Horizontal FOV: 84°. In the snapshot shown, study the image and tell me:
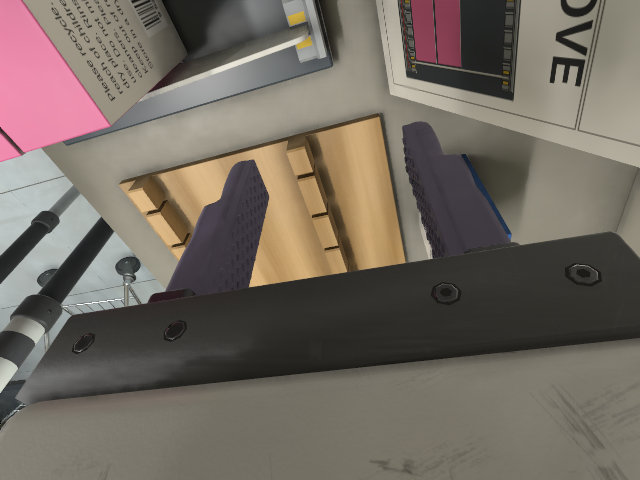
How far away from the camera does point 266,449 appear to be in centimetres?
4.7

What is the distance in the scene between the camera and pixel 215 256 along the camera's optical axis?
10.4 cm

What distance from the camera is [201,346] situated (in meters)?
0.064

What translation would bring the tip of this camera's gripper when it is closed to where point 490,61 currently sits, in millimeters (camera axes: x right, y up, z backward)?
(80, 57, -27)

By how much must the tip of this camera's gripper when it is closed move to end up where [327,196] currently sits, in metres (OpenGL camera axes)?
(0.002, 0.008, -0.176)

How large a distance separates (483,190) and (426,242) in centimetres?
7.3

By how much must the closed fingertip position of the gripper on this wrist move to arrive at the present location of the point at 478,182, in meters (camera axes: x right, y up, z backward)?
(0.116, 0.011, -0.120)

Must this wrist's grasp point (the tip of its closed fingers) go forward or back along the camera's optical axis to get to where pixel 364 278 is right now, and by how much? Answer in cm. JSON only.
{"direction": "back", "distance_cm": 8.3}

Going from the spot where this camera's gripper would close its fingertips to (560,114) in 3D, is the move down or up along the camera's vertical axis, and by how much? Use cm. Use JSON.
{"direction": "up", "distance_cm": 2.4}

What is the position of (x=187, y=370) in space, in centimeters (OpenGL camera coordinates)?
(-2.3, -2.2, -6.0)

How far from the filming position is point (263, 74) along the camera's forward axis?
0.251m

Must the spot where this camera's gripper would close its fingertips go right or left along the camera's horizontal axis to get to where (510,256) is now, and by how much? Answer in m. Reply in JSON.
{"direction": "right", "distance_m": 0.029}

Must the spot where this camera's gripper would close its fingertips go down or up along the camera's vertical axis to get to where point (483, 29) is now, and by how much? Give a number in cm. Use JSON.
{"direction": "up", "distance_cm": 6.9}

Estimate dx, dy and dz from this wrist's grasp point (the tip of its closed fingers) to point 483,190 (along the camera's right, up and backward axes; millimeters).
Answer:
(116, 4, -111)

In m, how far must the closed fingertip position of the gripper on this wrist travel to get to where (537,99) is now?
0.104

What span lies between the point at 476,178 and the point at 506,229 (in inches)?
2.40

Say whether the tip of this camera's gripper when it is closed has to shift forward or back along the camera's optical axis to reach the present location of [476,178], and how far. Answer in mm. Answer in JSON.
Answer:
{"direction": "forward", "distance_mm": 124}

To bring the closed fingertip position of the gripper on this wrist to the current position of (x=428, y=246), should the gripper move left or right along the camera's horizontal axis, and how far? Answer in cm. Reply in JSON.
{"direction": "right", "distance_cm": 9.0}

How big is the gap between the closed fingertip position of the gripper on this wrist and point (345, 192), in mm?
174
